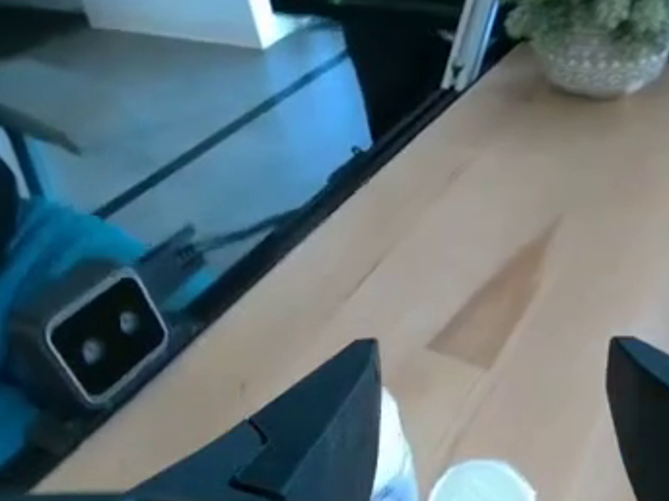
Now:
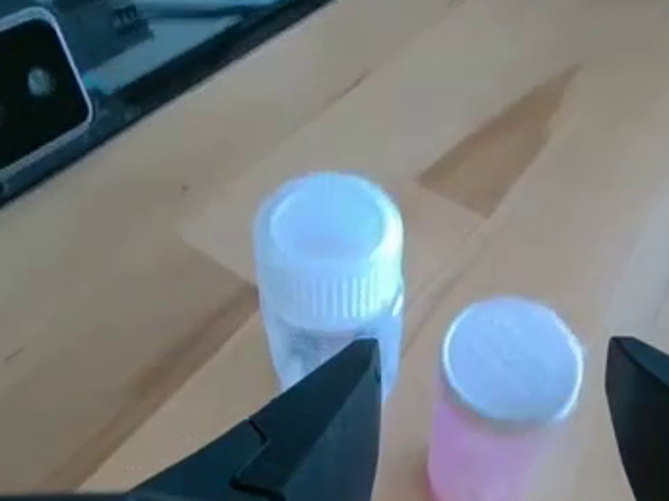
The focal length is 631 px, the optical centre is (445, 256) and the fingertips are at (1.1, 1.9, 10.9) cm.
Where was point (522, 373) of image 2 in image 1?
out of view
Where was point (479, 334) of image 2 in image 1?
[455, 495]
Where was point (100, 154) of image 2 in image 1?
[175, 364]
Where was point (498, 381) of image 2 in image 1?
out of view
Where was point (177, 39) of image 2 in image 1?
[226, 259]
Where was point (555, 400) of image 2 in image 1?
out of view
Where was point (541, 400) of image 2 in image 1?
out of view
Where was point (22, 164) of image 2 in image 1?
[119, 385]
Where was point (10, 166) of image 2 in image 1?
[111, 388]
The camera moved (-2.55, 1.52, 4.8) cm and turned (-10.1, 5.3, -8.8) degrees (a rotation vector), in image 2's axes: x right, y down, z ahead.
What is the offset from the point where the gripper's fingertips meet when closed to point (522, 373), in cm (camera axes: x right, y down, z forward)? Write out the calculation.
Match in image 1: out of view, so can't triangulate
Estimated depth ≈ 11.4 cm
Right of the camera = (x − centre x) × depth ÷ focal length = (522 − 445) × 11.4 ÷ 631 = 1.4 cm
Down from the camera = (y − centre y) × depth ÷ focal length = (373 − 256) × 11.4 ÷ 631 = 2.1 cm
From the fingertips = (right, down, depth) − fingertips = (1.4, 2.1, 11.4) − (1.1, 1.9, 10.9) = (0.3, 0.2, 0.5) cm
Would closing now pinch that exact spot? yes
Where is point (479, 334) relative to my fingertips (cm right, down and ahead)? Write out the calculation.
Match in image 1: (455, 495)
Lens distortion: small
With the camera's turn undone = (455, 495) rotated by (10.1, -5.3, 8.8) degrees = (371, 370)
Shift in x = 371 − 479 = -108 px
Pixels from centre = 371 − 445 = -74 px
Depth = (focal length × move right − pixels from centre × move ahead) ÷ shift = (631 × (-2.55) − (-74) × 4.8) ÷ (-108) = (-1609.05 − (-355.2)) ÷ (-108) = -1253.85 ÷ (-108) = 11.6 cm
Right of the camera = (x − centre x) × depth ÷ focal length = (479 − 445) × 11.6 ÷ 631 = 0.6 cm
Down from the camera = (y − centre y) × depth ÷ focal length = (334 − 256) × 11.6 ÷ 631 = 1.4 cm
From the fingertips = (right, down, depth) − fingertips = (0.6, 1.4, 11.6) − (1.1, 1.9, 10.9) = (-0.5, -0.5, 0.7) cm
Would closing now pinch that exact spot? maybe
